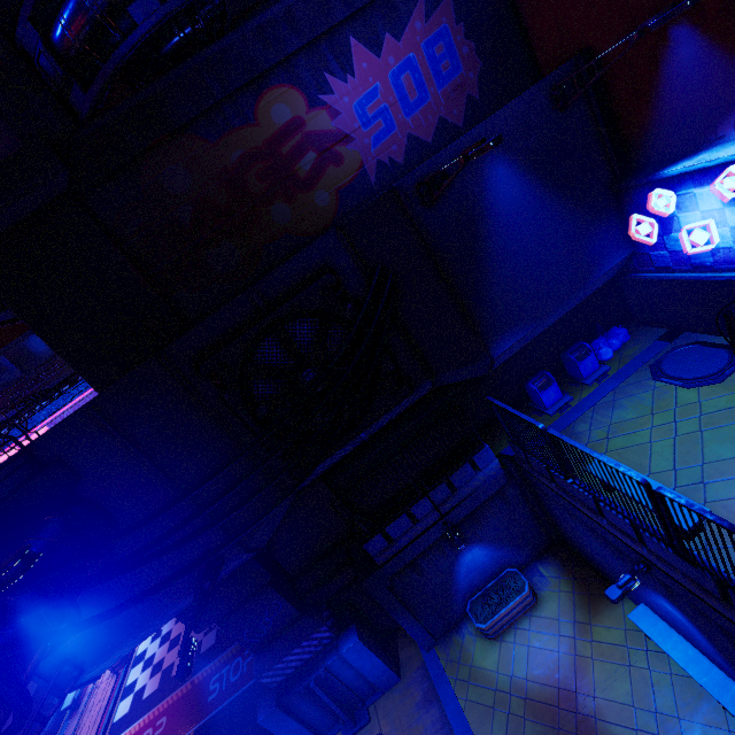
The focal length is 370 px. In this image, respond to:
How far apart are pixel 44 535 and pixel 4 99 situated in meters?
10.5

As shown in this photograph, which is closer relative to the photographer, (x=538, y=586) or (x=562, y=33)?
(x=562, y=33)

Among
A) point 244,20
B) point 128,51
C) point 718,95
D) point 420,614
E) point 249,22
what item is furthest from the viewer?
point 420,614

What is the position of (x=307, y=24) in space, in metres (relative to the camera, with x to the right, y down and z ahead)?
(-1.57, -8.90, 9.54)

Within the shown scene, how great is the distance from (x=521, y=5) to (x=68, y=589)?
1653 cm

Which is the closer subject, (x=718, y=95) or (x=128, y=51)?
(x=718, y=95)

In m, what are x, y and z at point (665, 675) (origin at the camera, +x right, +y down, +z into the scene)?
(7.54, 7.80, 9.30)

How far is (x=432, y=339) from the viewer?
10992 mm

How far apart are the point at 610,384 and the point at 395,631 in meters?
12.2

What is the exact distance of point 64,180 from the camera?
8859mm

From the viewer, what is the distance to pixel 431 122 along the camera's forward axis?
11023 mm

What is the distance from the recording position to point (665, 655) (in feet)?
31.4

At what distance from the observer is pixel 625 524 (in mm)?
7824

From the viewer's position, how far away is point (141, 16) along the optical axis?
8336 millimetres

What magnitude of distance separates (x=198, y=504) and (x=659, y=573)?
10.6m

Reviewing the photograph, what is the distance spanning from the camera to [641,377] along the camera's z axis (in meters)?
11.8

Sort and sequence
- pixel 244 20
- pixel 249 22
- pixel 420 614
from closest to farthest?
pixel 249 22, pixel 244 20, pixel 420 614

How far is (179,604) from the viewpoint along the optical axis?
998 cm

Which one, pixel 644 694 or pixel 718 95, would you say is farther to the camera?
pixel 644 694

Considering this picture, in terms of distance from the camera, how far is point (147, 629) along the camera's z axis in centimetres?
992

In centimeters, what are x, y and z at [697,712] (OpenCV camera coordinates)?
(768, 803, 855)

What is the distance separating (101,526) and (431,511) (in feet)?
29.1

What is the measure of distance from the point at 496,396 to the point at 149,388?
11358 millimetres
